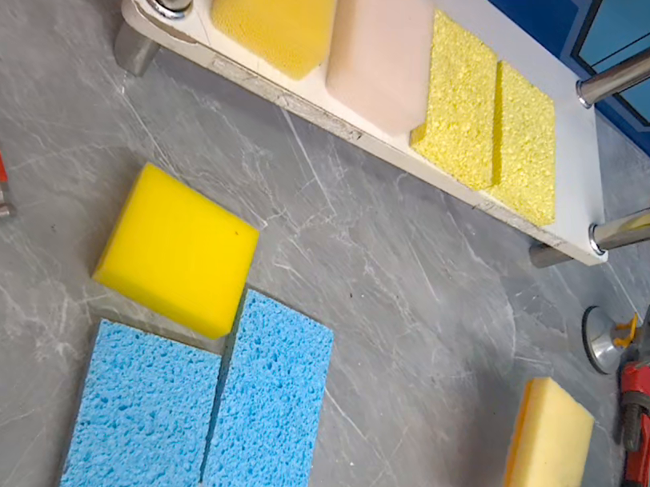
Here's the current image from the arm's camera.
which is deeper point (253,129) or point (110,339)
point (253,129)
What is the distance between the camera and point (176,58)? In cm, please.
38.4
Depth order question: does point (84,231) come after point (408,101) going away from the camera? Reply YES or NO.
NO.
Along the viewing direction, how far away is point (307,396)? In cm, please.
36.0
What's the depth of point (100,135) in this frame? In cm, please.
33.2
